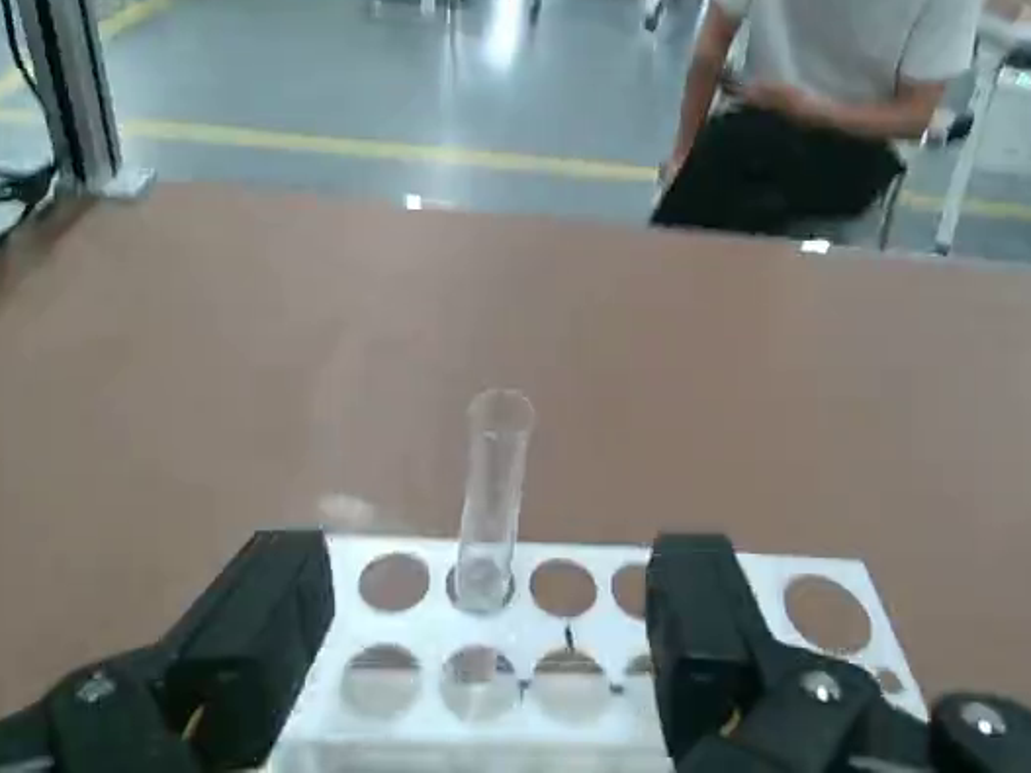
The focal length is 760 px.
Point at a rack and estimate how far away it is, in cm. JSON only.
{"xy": [801, 609], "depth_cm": 26.4}
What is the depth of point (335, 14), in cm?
412.9
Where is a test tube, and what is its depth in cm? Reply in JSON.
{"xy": [492, 494], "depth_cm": 21.7}
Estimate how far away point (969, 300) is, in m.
0.664
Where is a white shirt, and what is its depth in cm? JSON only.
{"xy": [832, 20], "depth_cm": 134.3}
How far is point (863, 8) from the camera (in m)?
1.308
